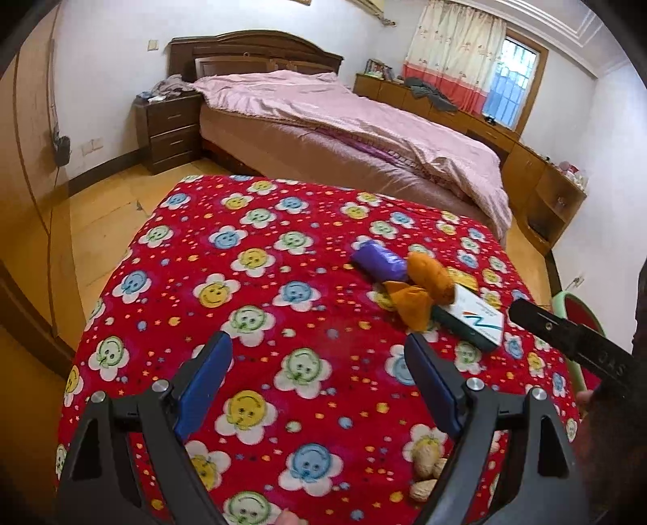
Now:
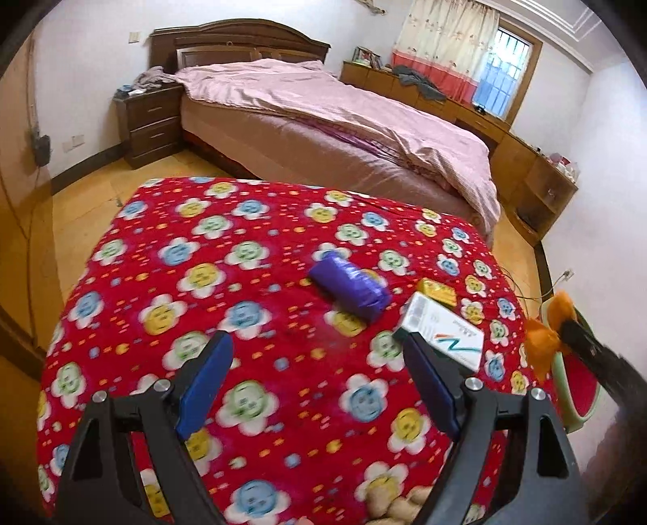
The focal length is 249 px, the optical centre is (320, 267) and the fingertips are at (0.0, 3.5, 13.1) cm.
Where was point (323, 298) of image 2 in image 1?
[365, 279]
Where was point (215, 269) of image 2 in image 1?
[265, 254]
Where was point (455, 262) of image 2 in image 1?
[473, 257]
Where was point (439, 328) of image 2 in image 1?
[465, 307]
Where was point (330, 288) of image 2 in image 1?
[371, 272]
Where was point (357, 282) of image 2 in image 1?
[395, 265]
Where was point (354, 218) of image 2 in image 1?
[384, 216]
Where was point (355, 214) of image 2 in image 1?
[384, 213]
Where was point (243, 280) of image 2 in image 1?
[292, 263]
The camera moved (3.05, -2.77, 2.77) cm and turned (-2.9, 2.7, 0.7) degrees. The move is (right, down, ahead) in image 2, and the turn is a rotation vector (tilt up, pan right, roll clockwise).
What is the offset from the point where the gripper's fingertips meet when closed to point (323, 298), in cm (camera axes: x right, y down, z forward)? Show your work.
In image 1: (365, 279)
Lens distortion: small
Without the rotation = (365, 279) rotated by (2.9, -2.7, -0.7) degrees = (353, 266)
Disparity in y = 266 - 298 = -32 px
Pixels from centre = 266 - 267 = -1 px
Depth = (focal length * move down - pixels from centre * move ahead) / disparity = (249 * (-2.77) - (-1) * 2.77) / (-32) = (-689.73 - (-2.77)) / (-32) = -686.96 / (-32) = 21.5 cm
Right of the camera = (x - centre x) * depth / focal length = (323 - 320) * 21.5 / 249 = 0.3 cm
Down from the camera = (y - centre y) * depth / focal length = (298 - 267) * 21.5 / 249 = 2.7 cm
Offset = (right, down, depth) - fingertips = (0.3, 2.7, 21.5) - (0.0, 3.5, 13.1) = (0.3, -0.8, 8.4) cm
Is that point where the fingertips would close? no
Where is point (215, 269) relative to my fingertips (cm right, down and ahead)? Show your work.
In image 1: (265, 254)
Lens distortion: too large to triangulate
Estimated depth ≈ 21.9 cm
Right of the camera ≈ -9.9 cm
Down from the camera ≈ 0.3 cm
Offset = (right, down, depth) - fingertips = (-9.9, 0.3, 21.9) - (0.0, 3.5, 13.1) = (-9.9, -3.2, 8.8) cm
Is that point where the fingertips would close? no
